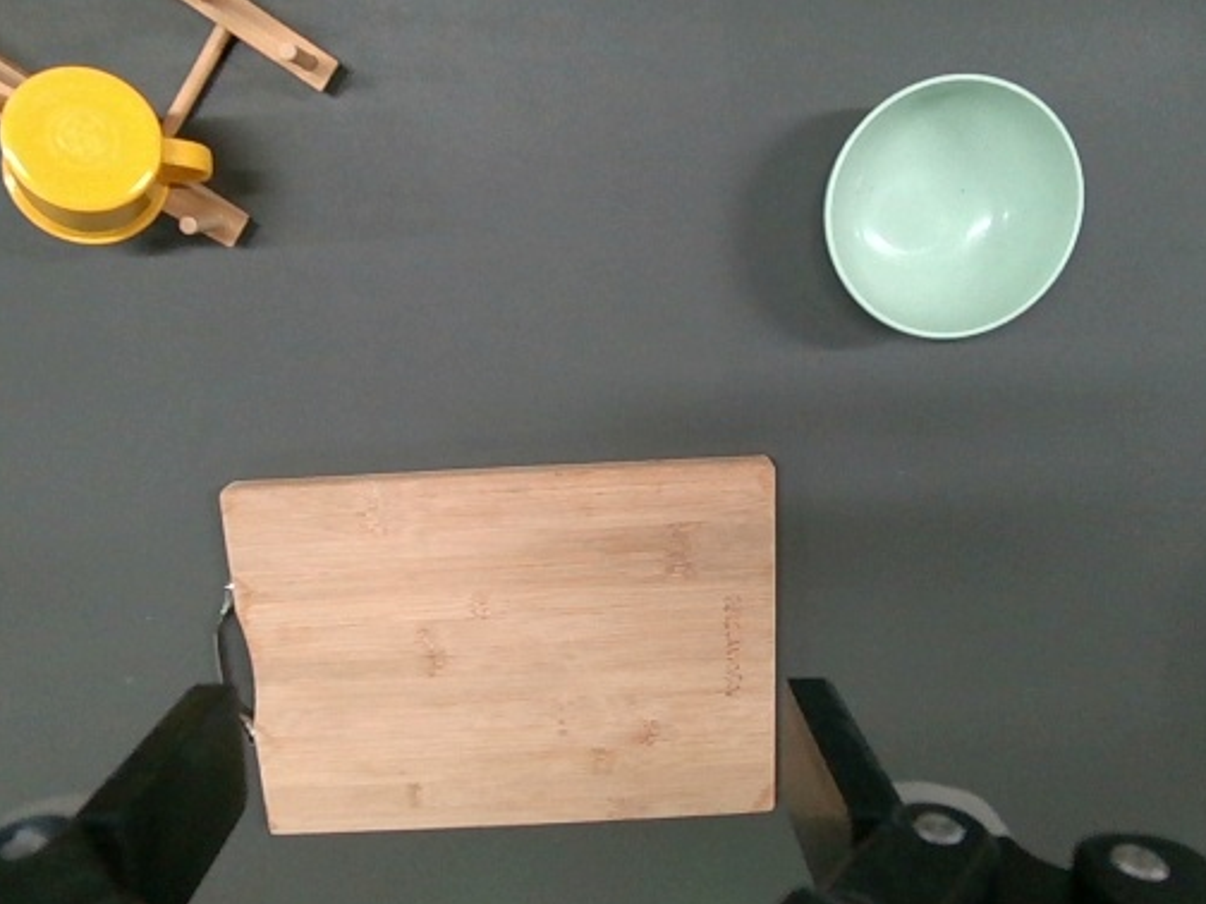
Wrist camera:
For my lab report, what is the width of the bowl near (953, 214)?

5 in

For my lab report, what is the width of the wooden cutting board near (496, 644)?

13 in

